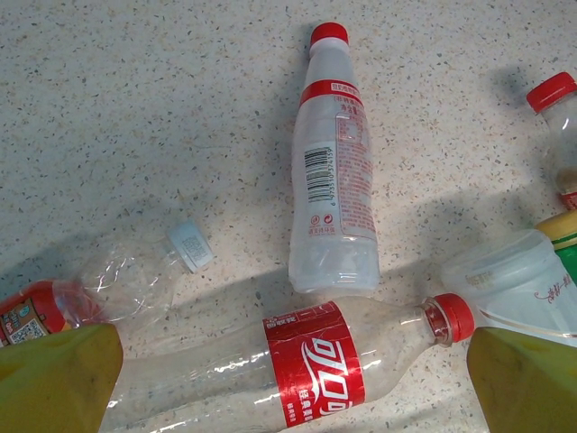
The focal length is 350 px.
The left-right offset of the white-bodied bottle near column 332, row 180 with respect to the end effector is 0.02 m to the right.
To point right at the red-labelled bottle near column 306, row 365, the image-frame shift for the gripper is down.
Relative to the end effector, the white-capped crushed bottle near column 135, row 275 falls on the left.
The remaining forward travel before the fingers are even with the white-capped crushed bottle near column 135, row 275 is 0.13 m.
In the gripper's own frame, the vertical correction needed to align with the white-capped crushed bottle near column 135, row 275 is 0.07 m down.
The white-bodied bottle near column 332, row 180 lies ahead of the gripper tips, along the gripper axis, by 0.13 m.
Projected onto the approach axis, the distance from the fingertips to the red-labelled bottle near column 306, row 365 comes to 0.06 m.
